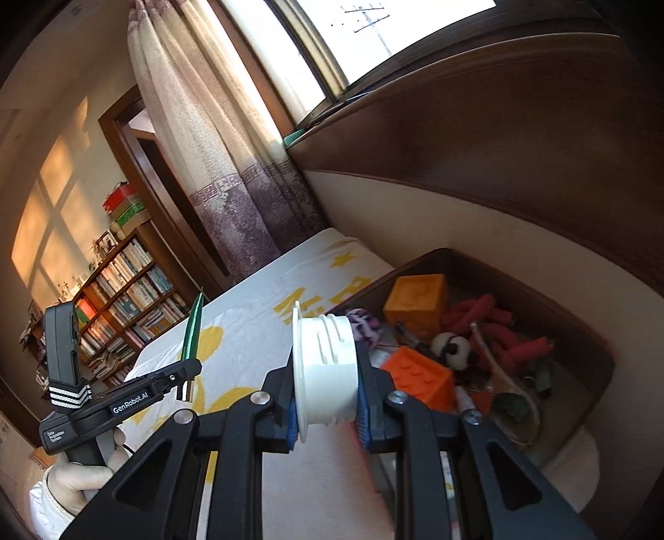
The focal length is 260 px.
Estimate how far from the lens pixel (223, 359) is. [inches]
16.6 inches.
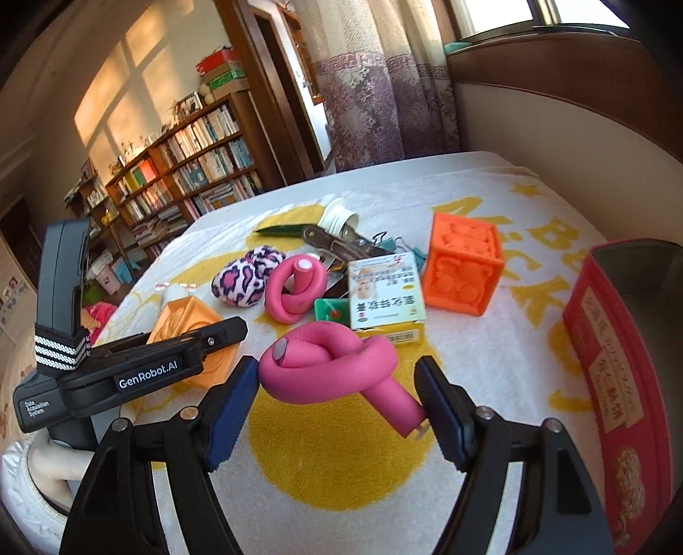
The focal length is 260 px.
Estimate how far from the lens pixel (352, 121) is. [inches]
25.4 inches.
